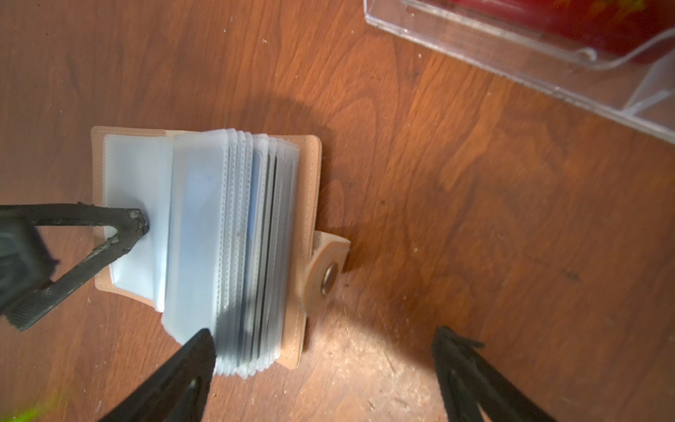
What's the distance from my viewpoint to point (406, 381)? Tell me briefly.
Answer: That's 103 millimetres.
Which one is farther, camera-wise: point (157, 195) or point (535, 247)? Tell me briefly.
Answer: Point (157, 195) is deeper.
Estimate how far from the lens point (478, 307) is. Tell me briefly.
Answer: About 93 millimetres from the camera.
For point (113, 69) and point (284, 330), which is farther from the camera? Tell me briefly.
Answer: It's point (113, 69).
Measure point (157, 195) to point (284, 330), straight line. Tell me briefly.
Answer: roughly 102 millimetres
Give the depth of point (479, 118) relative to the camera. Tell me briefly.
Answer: Depth: 91 millimetres.
